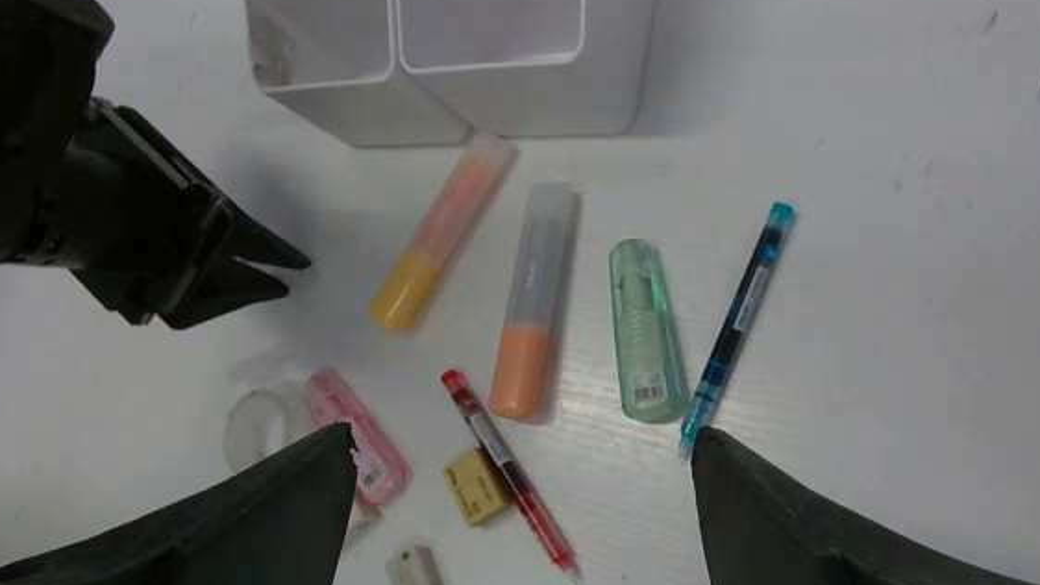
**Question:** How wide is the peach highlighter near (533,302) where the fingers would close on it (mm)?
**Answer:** 23 mm

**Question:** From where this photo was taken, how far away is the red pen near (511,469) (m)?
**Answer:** 0.345 m

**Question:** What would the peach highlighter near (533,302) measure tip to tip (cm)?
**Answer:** 11.8 cm

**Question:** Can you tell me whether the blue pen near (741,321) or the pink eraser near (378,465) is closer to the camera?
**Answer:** the blue pen

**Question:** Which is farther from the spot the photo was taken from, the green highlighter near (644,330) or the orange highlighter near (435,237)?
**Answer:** the orange highlighter

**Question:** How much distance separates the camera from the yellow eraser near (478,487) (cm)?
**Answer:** 34.5 cm

